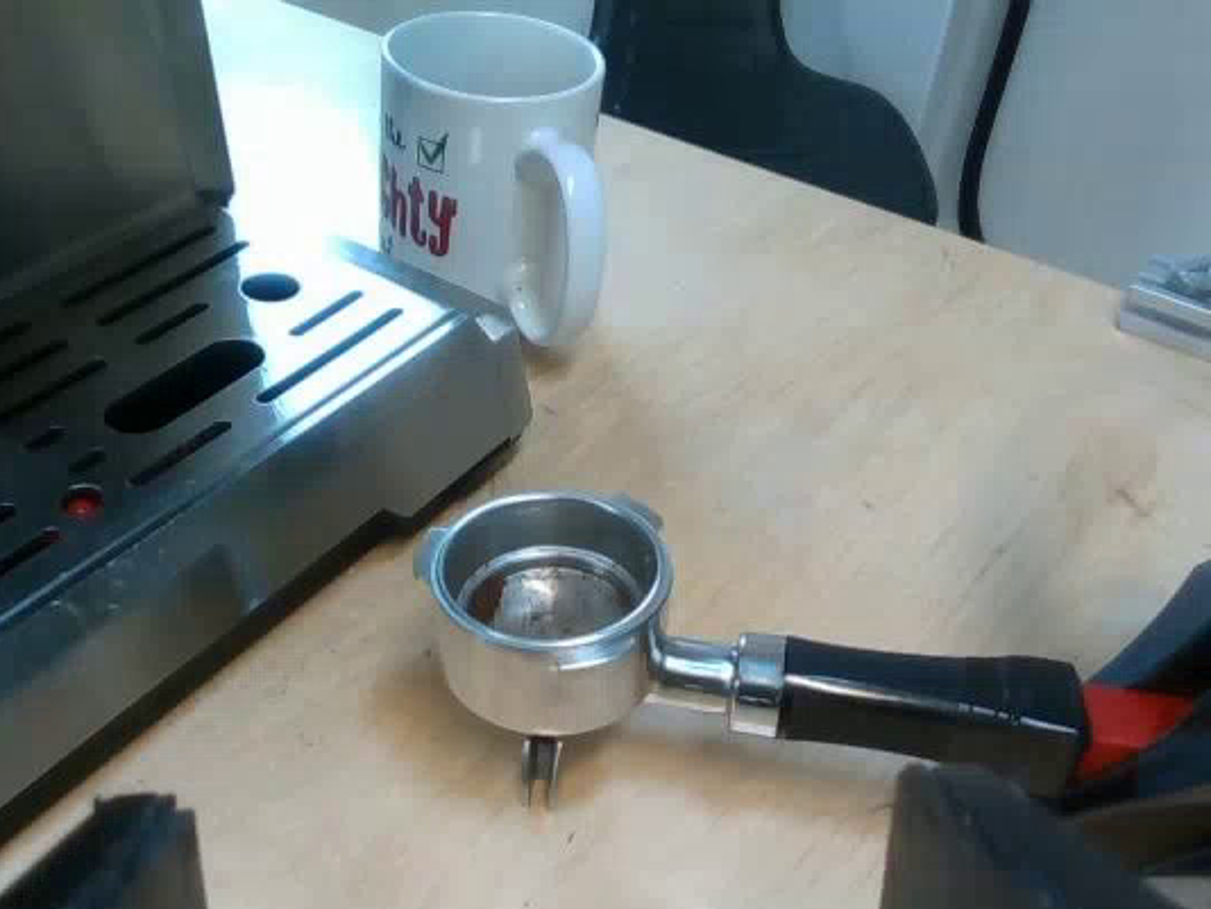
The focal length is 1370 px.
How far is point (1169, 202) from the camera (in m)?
1.274
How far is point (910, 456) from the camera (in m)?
0.495
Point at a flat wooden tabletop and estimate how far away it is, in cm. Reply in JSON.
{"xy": [849, 454], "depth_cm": 49.3}
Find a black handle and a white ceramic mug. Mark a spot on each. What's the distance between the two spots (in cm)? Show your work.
Black handle: pixel (917, 699), depth ≈ 32.8 cm
White ceramic mug: pixel (486, 159), depth ≈ 48.1 cm
Offset across the image ≈ 20.4 cm
Depth offset = 48.1 - 32.8 = 15.3 cm
Distance = sqrt(offset across the image^2 + depth offset^2) = sqrt(20.4^2 + 15.3^2) = 25.5 cm
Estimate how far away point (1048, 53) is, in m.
1.310
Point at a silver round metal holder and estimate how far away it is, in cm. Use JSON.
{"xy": [549, 613], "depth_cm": 34.4}
